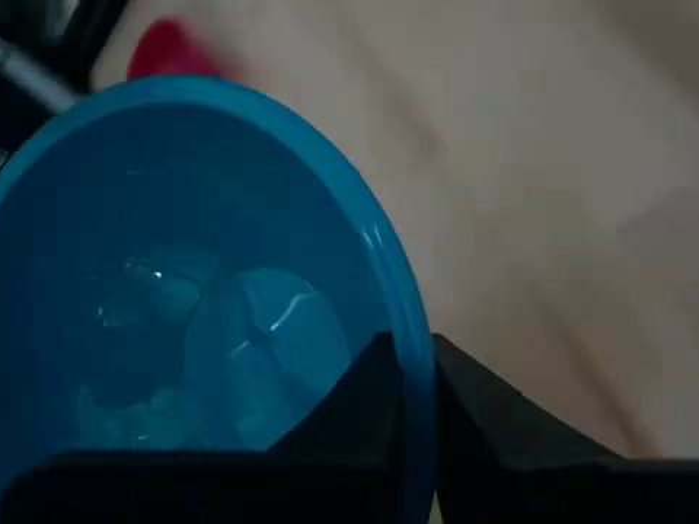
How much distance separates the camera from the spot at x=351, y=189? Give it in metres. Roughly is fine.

About 0.09 metres

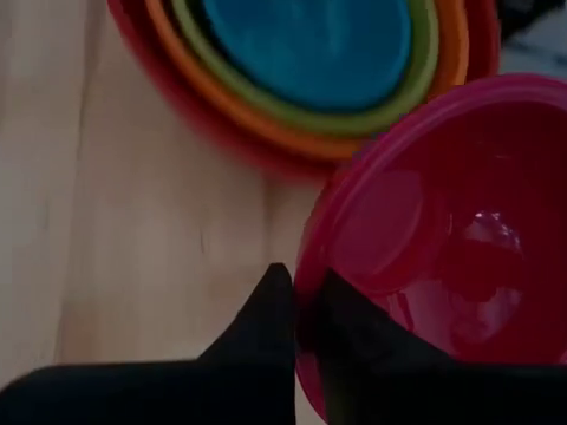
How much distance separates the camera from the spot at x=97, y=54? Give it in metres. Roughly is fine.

About 0.27 metres

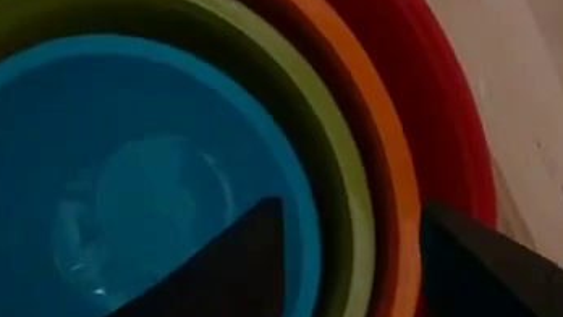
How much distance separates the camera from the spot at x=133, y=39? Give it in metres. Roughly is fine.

About 0.19 metres

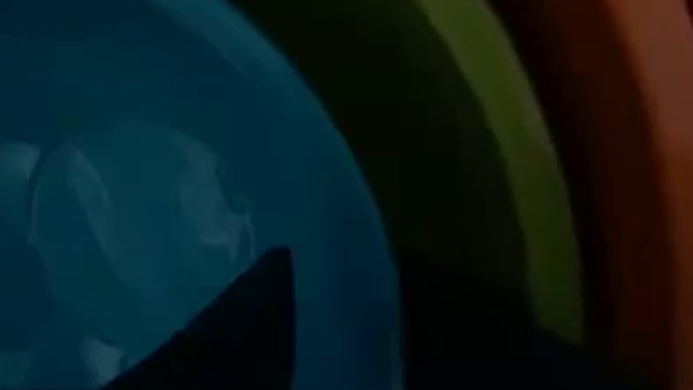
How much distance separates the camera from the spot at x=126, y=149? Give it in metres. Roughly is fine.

About 0.12 metres

